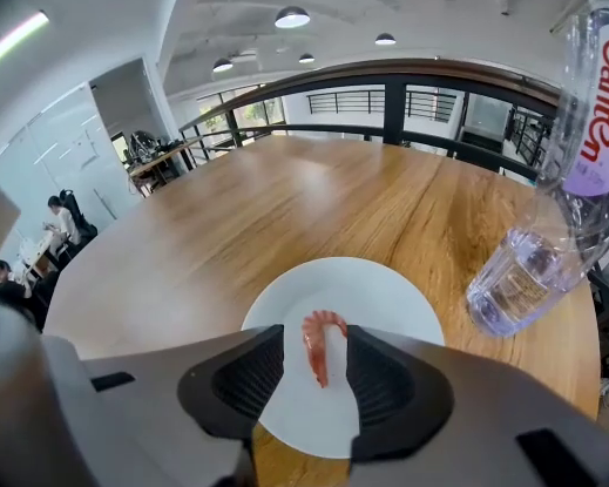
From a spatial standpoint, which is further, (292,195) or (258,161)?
(258,161)

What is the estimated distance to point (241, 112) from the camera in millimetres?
4430

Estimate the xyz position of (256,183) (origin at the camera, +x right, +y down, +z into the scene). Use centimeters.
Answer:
(-10.1, -12.6, 35.8)

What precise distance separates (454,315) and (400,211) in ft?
0.492

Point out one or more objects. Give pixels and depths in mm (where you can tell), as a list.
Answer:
- white plate (388,299)
- dark railing (431,106): 3036 mm
- pink shrimp (320,332)
- clear plastic water bottle (546,216)

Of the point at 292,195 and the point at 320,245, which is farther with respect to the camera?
the point at 292,195

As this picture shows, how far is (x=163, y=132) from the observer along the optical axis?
1.797 meters

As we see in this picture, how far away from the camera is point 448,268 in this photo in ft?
0.494

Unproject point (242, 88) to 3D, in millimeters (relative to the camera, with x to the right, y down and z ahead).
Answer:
(-1730, -4234, 3861)

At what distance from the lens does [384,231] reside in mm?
203

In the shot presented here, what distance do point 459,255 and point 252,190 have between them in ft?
1.137

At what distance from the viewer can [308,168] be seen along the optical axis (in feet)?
1.225

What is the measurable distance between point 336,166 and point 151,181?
373.7 cm

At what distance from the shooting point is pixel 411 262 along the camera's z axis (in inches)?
6.53

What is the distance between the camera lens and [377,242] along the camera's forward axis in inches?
7.60

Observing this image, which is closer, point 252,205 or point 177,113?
point 252,205

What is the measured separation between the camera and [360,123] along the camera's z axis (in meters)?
4.514

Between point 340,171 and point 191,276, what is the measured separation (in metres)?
0.313
